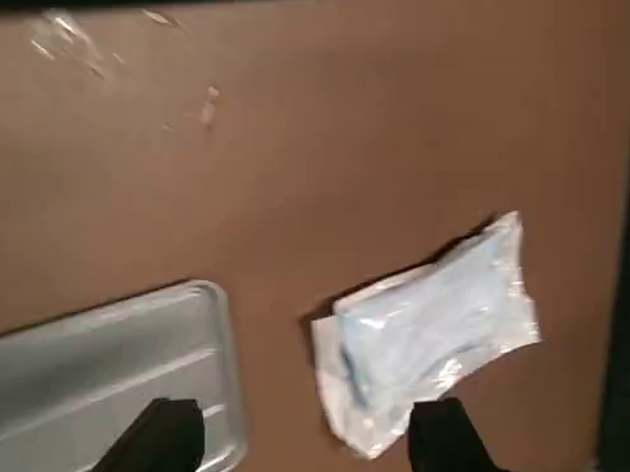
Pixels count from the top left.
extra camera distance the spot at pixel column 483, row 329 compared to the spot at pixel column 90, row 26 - 7.9 inches
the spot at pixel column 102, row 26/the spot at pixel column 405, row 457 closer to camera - the spot at pixel column 102, row 26
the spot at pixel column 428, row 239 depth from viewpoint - 16.7 inches
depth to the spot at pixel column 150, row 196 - 11.1 inches
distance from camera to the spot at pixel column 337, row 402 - 15.4 inches
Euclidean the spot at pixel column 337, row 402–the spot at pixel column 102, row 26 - 11.9 inches
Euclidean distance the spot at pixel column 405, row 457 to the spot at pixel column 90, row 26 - 17.5 inches
